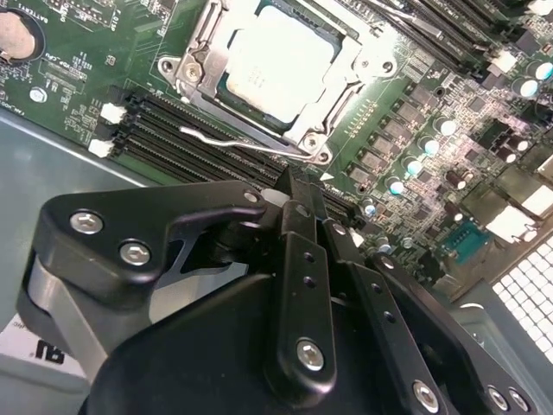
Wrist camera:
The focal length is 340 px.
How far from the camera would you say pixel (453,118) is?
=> Approximately 18.4 centimeters.
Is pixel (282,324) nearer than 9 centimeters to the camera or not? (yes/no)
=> Yes.
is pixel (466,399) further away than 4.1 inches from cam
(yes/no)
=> No.
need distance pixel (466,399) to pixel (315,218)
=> Approximately 6.9 centimeters.
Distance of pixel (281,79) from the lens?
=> Approximately 16.5 centimeters.
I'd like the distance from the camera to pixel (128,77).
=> Approximately 17.2 centimeters.
